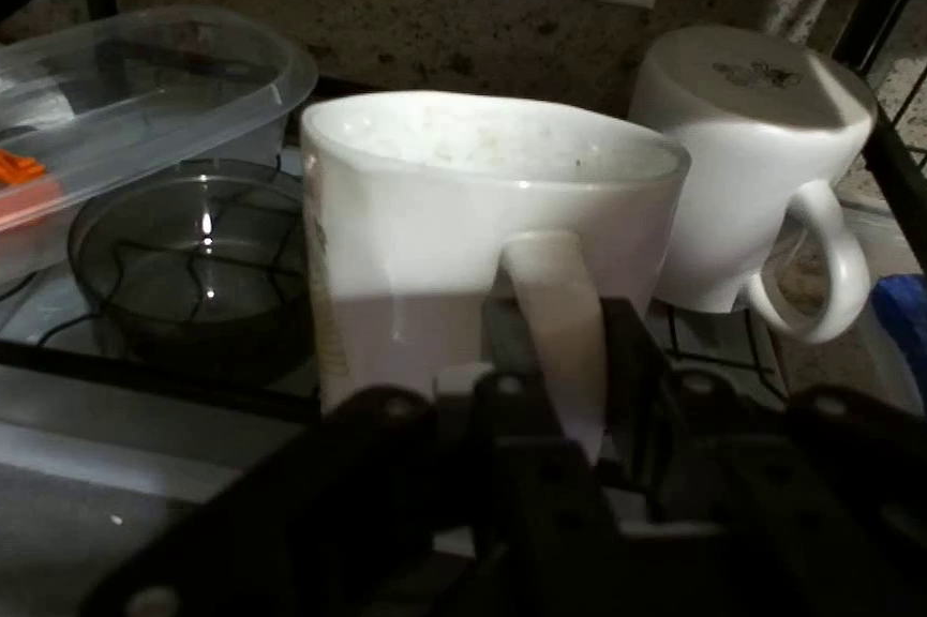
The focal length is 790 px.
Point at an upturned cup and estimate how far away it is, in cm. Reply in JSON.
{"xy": [737, 169], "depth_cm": 31.5}
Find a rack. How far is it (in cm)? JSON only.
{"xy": [41, 362], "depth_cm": 27.5}
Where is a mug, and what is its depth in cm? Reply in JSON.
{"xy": [407, 261], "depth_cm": 17.2}
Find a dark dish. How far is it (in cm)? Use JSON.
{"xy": [204, 297], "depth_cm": 34.6}
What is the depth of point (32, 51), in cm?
42.0
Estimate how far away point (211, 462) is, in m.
0.287
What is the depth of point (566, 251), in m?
0.162
